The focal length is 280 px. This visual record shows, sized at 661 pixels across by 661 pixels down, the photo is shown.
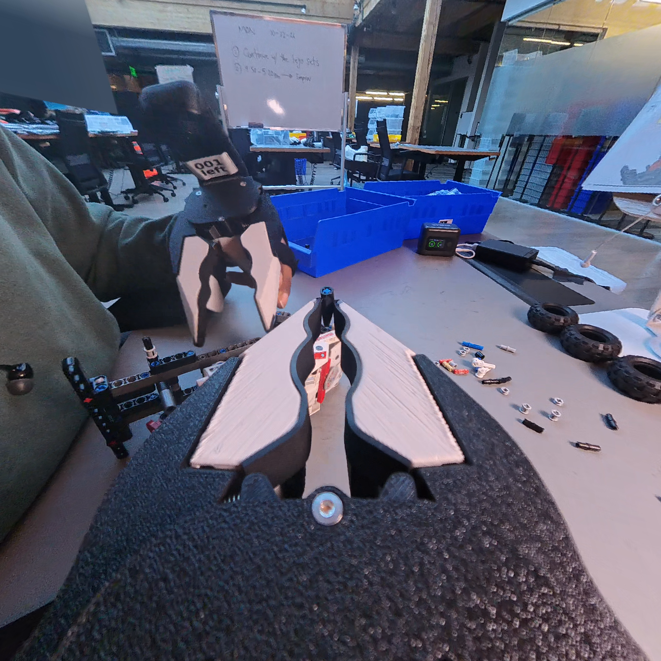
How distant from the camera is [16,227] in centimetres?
24.5

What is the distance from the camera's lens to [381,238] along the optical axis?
1.874 feet

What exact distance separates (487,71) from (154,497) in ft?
24.275

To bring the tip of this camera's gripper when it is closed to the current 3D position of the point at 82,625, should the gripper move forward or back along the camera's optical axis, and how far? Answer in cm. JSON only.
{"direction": "back", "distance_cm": 11.4}

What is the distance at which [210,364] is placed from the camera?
8.22 inches

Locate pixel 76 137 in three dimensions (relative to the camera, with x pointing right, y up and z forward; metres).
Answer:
(-2.364, 1.798, 2.579)

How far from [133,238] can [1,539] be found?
314 millimetres

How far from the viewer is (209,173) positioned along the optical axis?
10.04 inches

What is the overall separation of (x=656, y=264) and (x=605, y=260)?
0.389 meters

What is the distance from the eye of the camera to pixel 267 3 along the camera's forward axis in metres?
4.831

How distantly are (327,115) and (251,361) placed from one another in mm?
2715

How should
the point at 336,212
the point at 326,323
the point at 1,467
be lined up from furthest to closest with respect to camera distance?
1. the point at 336,212
2. the point at 1,467
3. the point at 326,323

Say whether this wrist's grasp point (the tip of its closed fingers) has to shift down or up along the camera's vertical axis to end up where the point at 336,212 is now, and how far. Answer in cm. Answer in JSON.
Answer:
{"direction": "up", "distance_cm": 28.7}

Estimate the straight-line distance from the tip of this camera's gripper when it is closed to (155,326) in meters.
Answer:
0.314

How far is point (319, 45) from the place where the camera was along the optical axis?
195.1 centimetres

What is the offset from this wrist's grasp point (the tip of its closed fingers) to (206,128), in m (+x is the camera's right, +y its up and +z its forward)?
(-0.093, 0.137, 0.056)

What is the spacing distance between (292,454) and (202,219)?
0.248m

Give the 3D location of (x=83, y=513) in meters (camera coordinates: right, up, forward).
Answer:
(-0.169, -0.125, 0.190)

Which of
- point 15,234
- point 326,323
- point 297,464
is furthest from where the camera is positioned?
point 15,234

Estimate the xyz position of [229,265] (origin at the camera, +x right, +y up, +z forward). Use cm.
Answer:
(-10.6, 6.9, 29.1)

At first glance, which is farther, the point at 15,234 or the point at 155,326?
the point at 155,326

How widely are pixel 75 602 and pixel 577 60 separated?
19.233 feet

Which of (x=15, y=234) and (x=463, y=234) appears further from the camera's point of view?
(x=463, y=234)

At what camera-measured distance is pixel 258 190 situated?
10.26 inches

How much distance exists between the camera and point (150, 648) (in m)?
0.037

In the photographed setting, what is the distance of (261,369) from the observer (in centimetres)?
9.0

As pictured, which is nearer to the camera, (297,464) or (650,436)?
(297,464)
